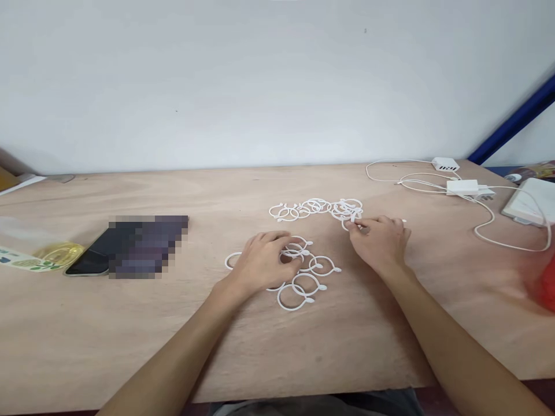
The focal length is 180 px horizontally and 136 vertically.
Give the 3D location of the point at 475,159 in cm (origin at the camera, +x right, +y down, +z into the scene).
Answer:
(67.6, -22.1, 57.7)

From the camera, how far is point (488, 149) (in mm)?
544

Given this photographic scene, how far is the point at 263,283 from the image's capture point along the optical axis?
23.3 centimetres

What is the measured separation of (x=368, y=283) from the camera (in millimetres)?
285

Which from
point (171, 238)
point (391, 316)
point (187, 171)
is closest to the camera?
point (391, 316)

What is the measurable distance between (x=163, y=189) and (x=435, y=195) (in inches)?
28.61

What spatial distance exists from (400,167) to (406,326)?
1.790 feet

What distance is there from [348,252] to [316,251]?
60mm

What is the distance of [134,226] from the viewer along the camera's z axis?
39.7 cm

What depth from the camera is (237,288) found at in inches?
8.81

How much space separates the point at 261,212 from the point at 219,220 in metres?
0.095

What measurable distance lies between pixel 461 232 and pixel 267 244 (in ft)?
1.311

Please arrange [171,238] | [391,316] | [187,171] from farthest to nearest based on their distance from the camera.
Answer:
1. [187,171]
2. [171,238]
3. [391,316]

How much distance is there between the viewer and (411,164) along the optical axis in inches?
22.25

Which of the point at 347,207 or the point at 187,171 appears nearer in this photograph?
the point at 347,207

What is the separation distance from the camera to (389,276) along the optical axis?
241 mm

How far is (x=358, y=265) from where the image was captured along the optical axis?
311 mm

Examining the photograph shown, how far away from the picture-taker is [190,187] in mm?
510

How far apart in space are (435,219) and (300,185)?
332 millimetres

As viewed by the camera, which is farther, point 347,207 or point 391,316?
point 347,207

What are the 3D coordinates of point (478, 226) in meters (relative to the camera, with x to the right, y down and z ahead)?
(0.426, 0.051, 0.360)

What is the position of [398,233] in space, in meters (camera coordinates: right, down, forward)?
(0.186, 0.053, 0.268)
